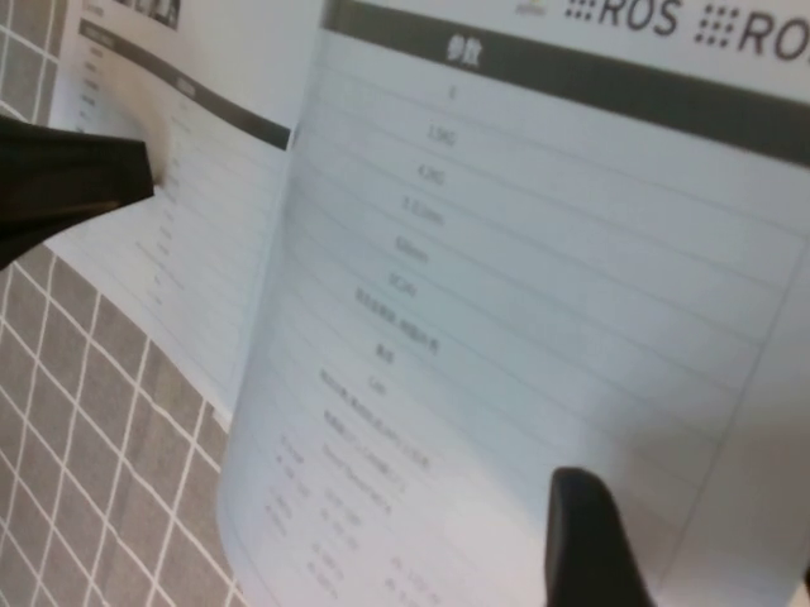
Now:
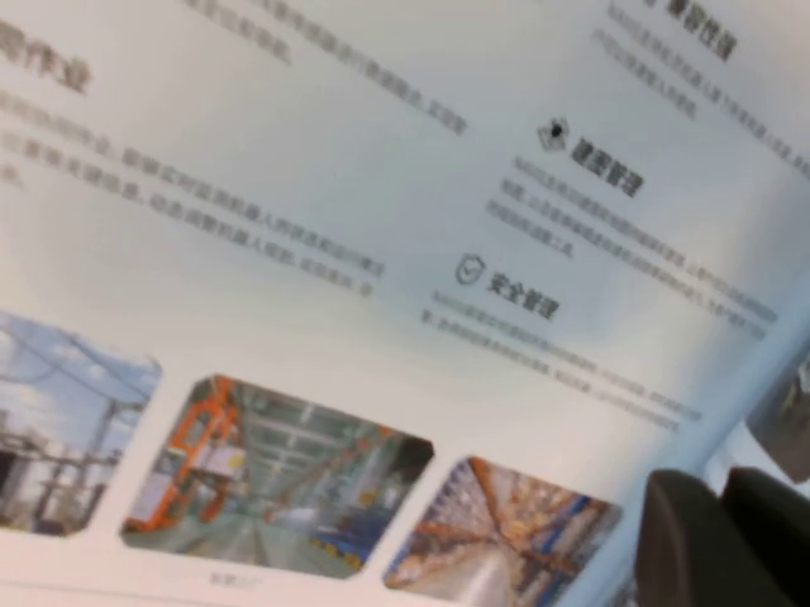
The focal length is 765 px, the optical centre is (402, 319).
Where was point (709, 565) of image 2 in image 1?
on the gripper
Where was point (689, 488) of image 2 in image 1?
on the gripper
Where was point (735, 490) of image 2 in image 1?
on the gripper
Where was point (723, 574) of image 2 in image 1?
on the gripper
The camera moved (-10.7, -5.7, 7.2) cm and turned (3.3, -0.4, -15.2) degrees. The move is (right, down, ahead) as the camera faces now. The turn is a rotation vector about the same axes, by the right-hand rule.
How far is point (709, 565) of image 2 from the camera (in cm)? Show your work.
Same point in image 1: it moves with the camera, so can't triangulate
Depth ≈ 8.7 cm
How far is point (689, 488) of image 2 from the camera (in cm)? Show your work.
Same point in image 1: it moves with the camera, so can't triangulate
Depth ≈ 10.7 cm
